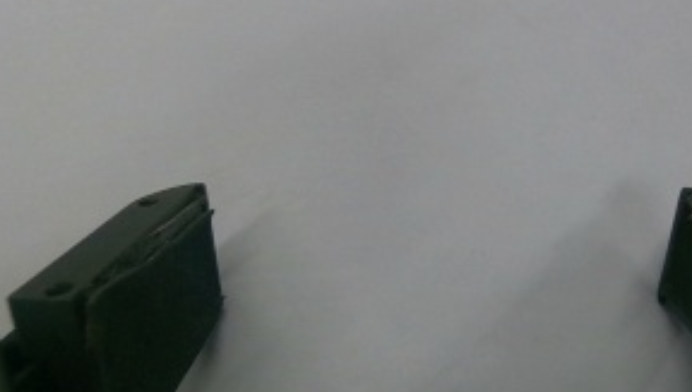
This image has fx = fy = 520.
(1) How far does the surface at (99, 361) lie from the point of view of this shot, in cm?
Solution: 6.4 centimetres
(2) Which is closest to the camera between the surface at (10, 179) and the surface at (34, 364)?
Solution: the surface at (34, 364)
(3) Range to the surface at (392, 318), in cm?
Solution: 9.8 centimetres
